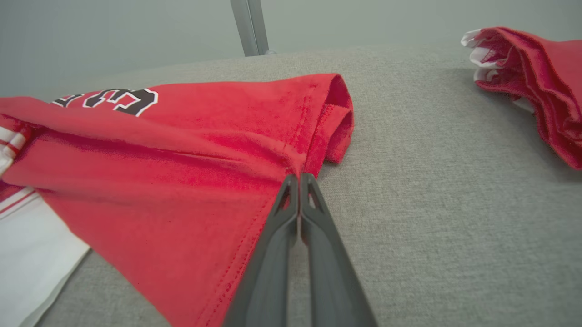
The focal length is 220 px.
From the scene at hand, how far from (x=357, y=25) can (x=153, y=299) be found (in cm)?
67.3

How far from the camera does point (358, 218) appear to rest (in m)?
0.135

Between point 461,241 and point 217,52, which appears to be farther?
point 217,52

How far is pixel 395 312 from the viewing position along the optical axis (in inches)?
4.14

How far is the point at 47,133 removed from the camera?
0.179 meters

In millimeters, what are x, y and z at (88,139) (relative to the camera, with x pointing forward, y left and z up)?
(168, 155, 18)

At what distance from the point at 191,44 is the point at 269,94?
563 mm

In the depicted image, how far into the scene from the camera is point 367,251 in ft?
0.403

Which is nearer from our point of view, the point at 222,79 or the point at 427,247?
the point at 427,247

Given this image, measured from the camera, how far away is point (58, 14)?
1.754ft

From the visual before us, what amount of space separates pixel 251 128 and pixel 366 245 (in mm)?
106

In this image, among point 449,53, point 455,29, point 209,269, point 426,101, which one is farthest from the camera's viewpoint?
point 455,29

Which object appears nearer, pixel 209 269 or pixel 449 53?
pixel 209 269

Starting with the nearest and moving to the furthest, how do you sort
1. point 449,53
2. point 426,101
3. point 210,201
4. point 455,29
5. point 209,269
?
point 209,269 < point 210,201 < point 426,101 < point 449,53 < point 455,29

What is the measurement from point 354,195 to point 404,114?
9.6 cm

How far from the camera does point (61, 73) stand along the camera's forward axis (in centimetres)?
65.2

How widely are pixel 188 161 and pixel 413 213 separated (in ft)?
0.475

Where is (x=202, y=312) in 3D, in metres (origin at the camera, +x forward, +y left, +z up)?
(0.105, 0.042, -0.071)

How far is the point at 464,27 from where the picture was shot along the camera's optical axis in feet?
1.844

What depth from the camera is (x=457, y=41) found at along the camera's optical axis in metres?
0.290

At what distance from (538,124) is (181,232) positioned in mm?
257

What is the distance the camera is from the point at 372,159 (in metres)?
0.162

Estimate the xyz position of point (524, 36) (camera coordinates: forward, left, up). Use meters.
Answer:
(0.153, -0.172, 0.093)
